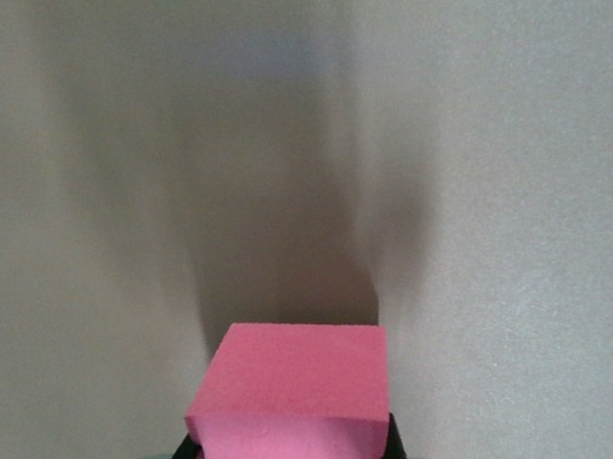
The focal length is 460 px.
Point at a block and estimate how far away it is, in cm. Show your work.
Position in the image: (288, 416)
Endpoints: (194, 439), (385, 439)
Size in the image = 385 − 194 = 191 px
Real size ≈ 5.4 cm
Distance from the camera = focal length × real size / size in the image = 460 × 5.4 / 191 = 13.0 cm
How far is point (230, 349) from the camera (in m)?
0.157
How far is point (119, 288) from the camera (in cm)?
19.7
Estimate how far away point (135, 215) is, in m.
0.185
